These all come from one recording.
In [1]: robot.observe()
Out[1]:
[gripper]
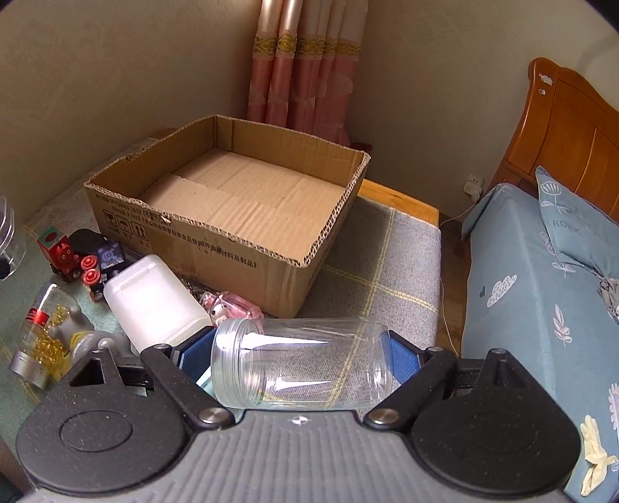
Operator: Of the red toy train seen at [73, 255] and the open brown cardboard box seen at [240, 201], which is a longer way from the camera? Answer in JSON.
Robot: {"answer": "open brown cardboard box"}
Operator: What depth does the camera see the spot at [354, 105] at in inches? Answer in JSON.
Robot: {"answer_in": 46.5}
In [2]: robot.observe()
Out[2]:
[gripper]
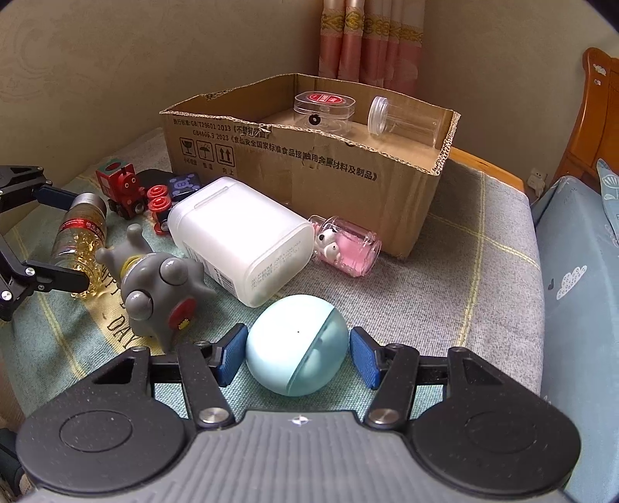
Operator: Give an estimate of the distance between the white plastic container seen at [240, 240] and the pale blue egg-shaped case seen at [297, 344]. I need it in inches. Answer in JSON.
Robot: {"answer_in": 2.9}
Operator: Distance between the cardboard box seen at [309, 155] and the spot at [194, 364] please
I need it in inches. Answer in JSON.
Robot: {"answer_in": 6.0}
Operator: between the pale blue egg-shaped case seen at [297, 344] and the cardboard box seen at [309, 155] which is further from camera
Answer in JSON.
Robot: {"answer": "cardboard box"}
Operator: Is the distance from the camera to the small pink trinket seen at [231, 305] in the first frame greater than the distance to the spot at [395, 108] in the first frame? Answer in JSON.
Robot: {"answer": false}
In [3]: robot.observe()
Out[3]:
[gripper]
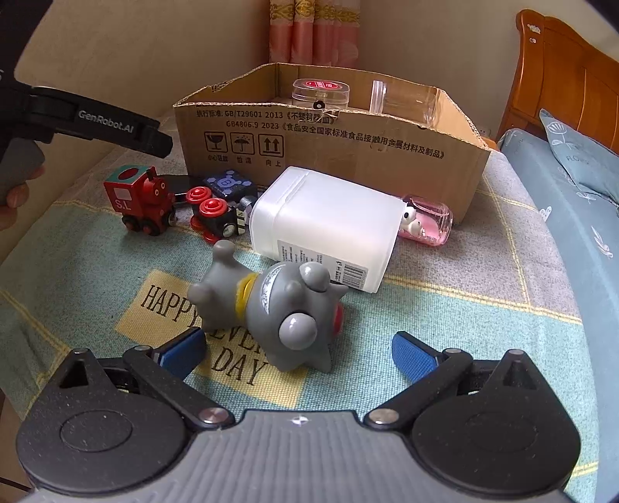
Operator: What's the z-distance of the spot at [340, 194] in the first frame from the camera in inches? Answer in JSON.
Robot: {"answer_in": 15.3}
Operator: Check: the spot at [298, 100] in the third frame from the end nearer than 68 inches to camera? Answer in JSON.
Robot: {"answer": true}
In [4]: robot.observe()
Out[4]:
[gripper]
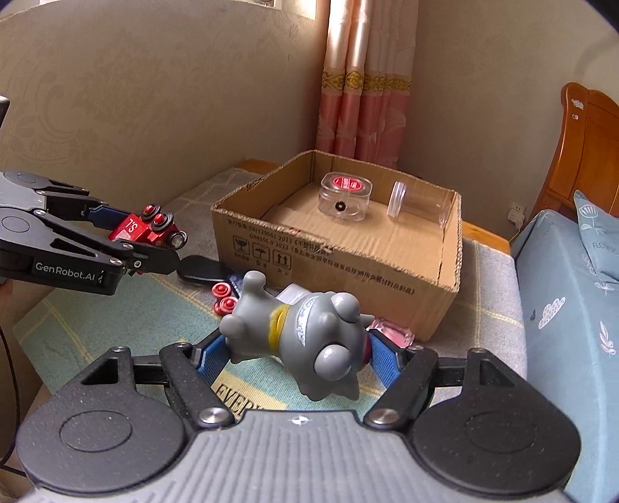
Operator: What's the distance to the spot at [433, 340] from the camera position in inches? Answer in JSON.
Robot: {"answer_in": 10.6}
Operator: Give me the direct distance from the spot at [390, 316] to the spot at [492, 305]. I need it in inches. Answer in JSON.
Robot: {"answer_in": 6.7}
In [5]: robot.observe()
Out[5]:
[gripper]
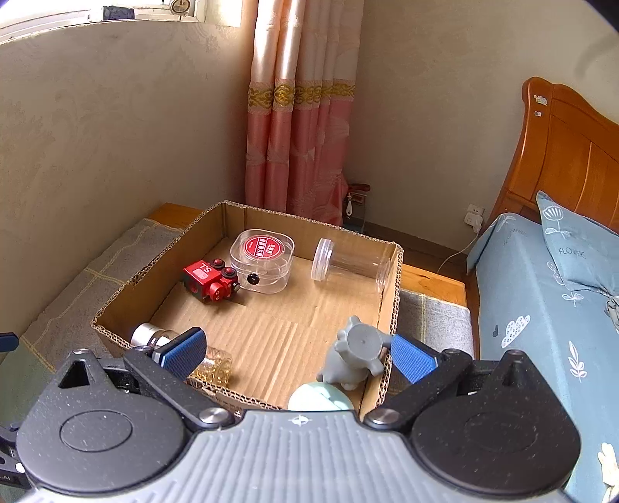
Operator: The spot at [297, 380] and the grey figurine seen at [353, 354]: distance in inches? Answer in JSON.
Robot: {"answer_in": 3.2}
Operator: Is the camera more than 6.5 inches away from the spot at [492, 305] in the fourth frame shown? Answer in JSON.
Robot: {"answer": true}
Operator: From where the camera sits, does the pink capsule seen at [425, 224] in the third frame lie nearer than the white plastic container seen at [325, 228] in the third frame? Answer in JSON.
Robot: {"answer": false}
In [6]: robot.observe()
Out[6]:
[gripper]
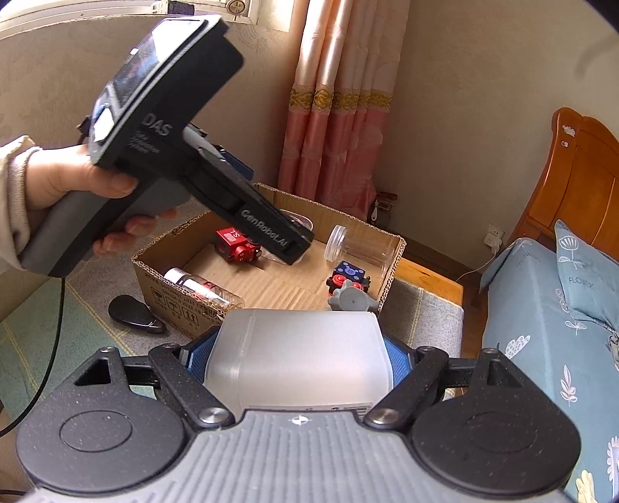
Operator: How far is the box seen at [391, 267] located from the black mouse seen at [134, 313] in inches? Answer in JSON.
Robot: {"answer_in": 12.8}
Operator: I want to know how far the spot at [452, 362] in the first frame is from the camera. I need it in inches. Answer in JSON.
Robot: {"answer_in": 3.1}
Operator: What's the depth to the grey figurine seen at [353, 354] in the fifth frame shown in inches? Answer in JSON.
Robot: {"answer_in": 8.1}
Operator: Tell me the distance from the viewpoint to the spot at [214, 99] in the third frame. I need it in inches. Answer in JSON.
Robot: {"answer_in": 9.7}
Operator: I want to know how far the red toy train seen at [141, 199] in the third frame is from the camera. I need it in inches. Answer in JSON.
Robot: {"answer_in": 7.2}
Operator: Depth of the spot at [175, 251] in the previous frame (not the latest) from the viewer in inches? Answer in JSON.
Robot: {"answer_in": 12.3}
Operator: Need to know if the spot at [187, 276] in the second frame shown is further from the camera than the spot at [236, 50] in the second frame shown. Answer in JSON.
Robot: {"answer": false}
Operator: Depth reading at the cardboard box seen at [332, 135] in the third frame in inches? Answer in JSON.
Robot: {"answer_in": 7.5}
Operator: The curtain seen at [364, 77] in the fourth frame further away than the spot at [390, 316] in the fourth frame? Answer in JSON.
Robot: {"answer": true}
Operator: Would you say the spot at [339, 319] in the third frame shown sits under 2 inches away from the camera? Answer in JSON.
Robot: {"answer": false}
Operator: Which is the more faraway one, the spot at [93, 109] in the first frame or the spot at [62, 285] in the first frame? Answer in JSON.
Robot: {"answer": "spot at [93, 109] in the first frame"}
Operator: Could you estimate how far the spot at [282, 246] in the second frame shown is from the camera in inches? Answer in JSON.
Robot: {"answer_in": 6.4}
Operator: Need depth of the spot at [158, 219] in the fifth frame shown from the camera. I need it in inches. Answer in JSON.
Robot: {"answer_in": 18.4}
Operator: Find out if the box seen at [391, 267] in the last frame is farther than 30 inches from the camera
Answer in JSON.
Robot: {"answer": false}
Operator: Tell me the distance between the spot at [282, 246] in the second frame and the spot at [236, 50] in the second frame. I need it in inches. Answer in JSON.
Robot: {"answer_in": 20.9}
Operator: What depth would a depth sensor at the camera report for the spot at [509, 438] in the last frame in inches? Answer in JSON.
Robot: {"answer_in": 1.6}
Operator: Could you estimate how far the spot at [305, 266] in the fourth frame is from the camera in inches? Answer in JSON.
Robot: {"answer_in": 10.8}
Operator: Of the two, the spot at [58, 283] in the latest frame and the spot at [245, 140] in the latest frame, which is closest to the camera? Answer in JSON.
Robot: {"answer": "spot at [58, 283] in the latest frame"}
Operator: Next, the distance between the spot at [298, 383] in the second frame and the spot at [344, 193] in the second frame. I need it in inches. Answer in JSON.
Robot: {"answer_in": 5.0}
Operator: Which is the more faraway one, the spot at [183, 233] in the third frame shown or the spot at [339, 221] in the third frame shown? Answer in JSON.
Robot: {"answer": "spot at [183, 233] in the third frame shown"}
